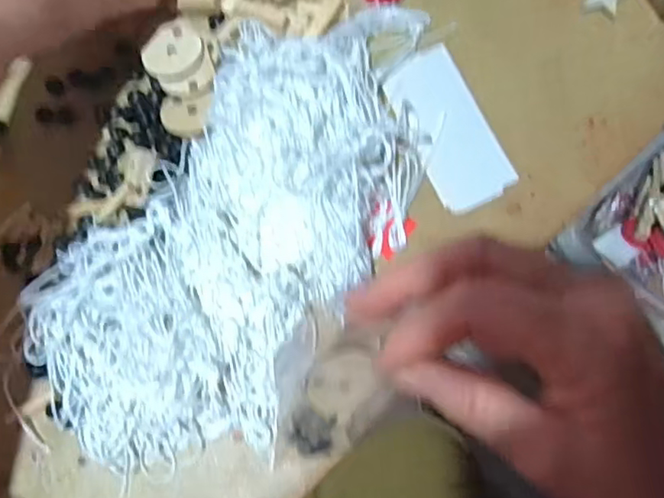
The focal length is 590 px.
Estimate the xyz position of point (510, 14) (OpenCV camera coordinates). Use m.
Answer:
(0.103, -0.135, 0.361)

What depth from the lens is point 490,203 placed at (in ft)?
1.086

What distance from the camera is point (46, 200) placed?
0.333 m

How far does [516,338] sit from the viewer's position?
18.0cm

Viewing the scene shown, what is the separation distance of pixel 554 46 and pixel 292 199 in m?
0.182

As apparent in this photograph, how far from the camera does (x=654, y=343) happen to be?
7.06 inches

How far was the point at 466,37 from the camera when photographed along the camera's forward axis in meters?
0.361

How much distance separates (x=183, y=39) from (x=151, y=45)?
0.70 inches

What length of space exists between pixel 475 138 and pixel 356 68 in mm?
77

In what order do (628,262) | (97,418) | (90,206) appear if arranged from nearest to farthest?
(97,418) → (90,206) → (628,262)

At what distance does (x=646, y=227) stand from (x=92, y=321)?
381 millimetres

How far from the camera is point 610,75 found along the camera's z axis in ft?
1.138

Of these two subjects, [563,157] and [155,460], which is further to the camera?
[563,157]

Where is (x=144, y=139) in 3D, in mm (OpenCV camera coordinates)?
(-108, -61, 344)

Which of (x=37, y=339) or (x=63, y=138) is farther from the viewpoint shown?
(x=63, y=138)

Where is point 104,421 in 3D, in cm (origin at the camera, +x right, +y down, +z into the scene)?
(-11.8, 9.0, 29.8)

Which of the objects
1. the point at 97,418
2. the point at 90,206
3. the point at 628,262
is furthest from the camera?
the point at 628,262

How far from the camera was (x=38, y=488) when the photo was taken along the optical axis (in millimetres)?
298

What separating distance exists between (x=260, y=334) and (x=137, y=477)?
0.323 ft

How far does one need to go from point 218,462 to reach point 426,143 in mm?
207

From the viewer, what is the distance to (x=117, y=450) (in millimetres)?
298

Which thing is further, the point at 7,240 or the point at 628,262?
the point at 628,262

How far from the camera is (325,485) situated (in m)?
0.433
